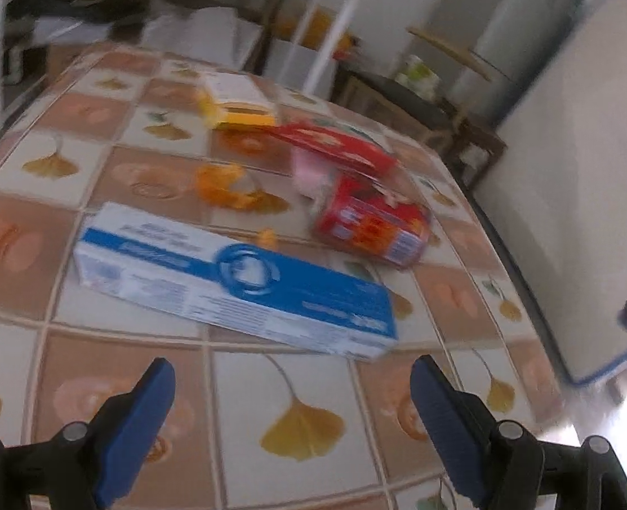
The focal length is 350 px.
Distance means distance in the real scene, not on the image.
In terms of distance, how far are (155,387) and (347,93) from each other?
1382 millimetres

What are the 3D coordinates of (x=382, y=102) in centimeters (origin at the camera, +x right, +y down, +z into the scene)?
(26.3, -57.0, 119.5)

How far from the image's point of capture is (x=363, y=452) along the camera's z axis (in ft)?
0.607

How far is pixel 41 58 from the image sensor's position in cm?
108.3

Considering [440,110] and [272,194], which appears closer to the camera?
[272,194]

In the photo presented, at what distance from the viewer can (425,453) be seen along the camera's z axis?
0.654 ft

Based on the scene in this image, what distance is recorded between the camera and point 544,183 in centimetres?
150.4

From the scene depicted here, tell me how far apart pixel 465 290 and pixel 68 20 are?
131.5 centimetres

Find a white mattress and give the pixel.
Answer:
[618,183]

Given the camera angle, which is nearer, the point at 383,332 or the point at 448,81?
the point at 383,332

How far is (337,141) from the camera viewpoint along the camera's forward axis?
1.387 ft

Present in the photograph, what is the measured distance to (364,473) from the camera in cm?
17.5

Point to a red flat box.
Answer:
[332, 146]

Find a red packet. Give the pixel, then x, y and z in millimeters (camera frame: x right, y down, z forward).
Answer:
(371,227), at (45, -21, 267)

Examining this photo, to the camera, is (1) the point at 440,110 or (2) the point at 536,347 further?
(1) the point at 440,110

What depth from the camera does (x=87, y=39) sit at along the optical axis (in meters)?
0.812

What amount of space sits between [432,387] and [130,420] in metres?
0.083

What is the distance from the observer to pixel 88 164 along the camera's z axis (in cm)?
24.7

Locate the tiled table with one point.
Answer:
[304,482]

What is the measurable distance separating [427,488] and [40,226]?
1.041ft

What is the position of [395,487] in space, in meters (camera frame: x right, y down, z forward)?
(0.053, 0.142, 0.175)

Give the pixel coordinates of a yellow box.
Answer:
(235, 101)
